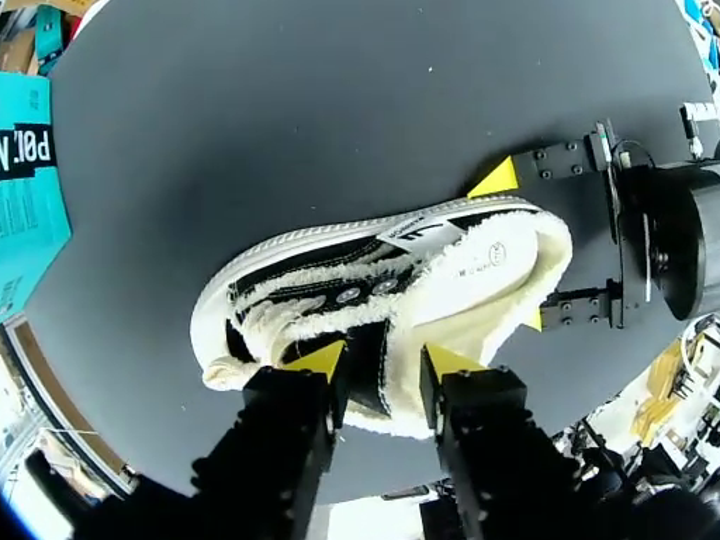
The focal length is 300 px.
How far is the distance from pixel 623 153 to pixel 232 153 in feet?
0.83

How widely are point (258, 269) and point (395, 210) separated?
9.7cm

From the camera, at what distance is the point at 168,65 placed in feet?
0.53

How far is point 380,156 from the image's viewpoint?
0.598 ft

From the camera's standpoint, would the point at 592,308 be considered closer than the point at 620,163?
No

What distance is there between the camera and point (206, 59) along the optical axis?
16.1 centimetres

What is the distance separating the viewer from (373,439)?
0.865ft

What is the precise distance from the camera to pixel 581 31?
0.14 meters

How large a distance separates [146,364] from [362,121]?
12.56 inches

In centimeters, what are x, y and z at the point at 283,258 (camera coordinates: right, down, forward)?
(-4.7, -0.7, 17.9)

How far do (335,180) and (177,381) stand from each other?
0.26m

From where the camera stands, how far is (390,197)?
0.625 ft

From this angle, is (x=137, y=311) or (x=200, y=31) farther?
(x=137, y=311)

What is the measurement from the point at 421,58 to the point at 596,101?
156mm

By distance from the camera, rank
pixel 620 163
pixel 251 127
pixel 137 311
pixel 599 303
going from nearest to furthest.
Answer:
pixel 620 163 < pixel 599 303 < pixel 251 127 < pixel 137 311

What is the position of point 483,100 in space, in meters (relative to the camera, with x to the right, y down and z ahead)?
(0.083, -0.115, 0.166)

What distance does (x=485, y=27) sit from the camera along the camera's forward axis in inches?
5.76

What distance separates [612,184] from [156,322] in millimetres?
368

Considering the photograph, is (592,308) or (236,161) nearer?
(592,308)

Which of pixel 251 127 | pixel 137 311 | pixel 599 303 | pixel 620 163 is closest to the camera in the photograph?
pixel 620 163

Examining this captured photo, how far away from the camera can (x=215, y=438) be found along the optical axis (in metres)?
0.28

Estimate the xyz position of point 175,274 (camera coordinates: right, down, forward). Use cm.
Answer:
(-15.5, 0.8, 21.4)

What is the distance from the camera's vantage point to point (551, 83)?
156 mm
